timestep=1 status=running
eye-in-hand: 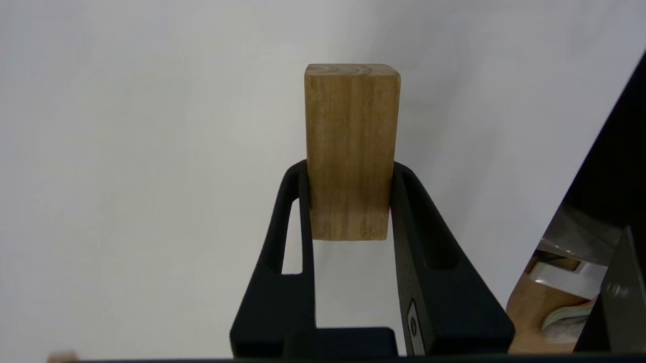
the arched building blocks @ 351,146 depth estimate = 4.1 inches
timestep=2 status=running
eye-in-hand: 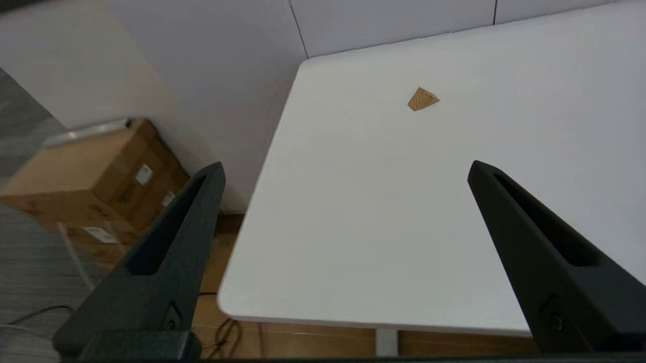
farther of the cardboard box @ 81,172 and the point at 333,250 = the cardboard box @ 81,172
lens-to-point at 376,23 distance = 26.7 inches
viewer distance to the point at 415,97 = 21.9 inches
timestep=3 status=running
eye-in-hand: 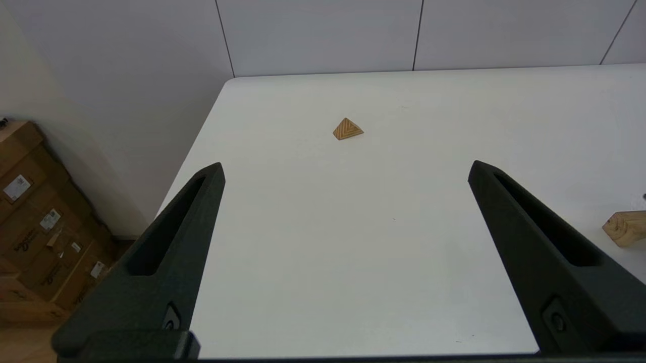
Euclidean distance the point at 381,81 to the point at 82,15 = 24.2 inches
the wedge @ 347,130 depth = 21.7 inches
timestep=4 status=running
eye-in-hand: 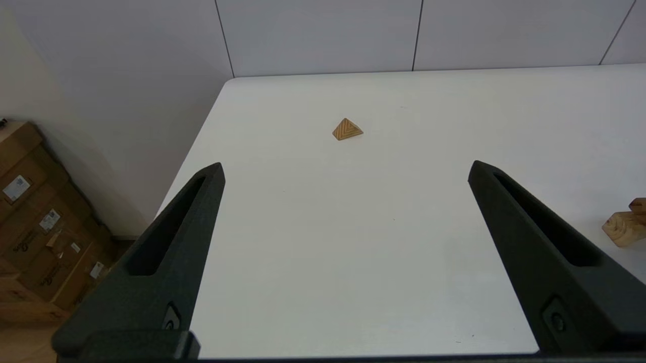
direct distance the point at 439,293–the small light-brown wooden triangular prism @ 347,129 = 12.2 inches
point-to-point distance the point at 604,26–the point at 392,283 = 29.1 inches
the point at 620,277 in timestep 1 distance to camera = 10.1 inches
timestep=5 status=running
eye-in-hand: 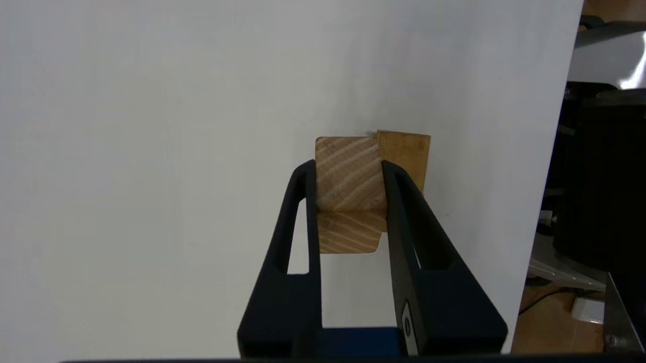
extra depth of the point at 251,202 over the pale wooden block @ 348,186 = 4.8 inches
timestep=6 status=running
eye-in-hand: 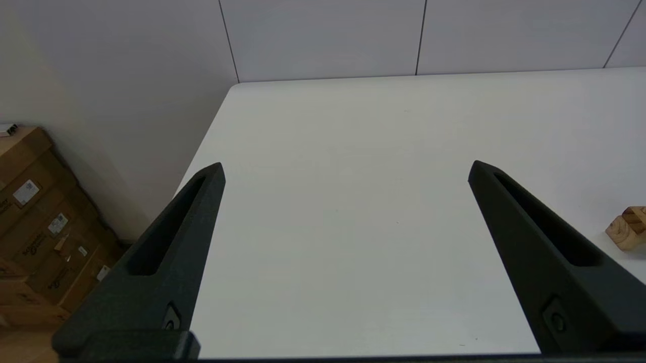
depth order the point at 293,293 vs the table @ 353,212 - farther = the table @ 353,212
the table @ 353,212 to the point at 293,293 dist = 5.3 inches
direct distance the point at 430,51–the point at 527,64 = 8.8 inches
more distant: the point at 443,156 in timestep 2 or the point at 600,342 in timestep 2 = the point at 443,156 in timestep 2
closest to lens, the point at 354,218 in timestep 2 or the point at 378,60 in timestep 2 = the point at 354,218 in timestep 2
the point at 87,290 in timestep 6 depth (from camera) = 41.9 inches
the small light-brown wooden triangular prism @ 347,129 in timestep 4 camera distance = 21.9 inches
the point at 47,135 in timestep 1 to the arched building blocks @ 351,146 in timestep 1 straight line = 8.8 inches
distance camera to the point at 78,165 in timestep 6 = 38.0 inches
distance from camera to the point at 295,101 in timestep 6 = 25.5 inches
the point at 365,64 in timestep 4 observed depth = 27.9 inches
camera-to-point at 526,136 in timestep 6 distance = 21.5 inches
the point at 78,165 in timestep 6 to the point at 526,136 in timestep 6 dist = 45.7 inches
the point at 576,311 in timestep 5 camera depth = 35.1 inches
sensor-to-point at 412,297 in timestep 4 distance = 13.3 inches
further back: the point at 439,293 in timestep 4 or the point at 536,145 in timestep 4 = the point at 536,145 in timestep 4
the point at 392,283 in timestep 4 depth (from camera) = 13.8 inches
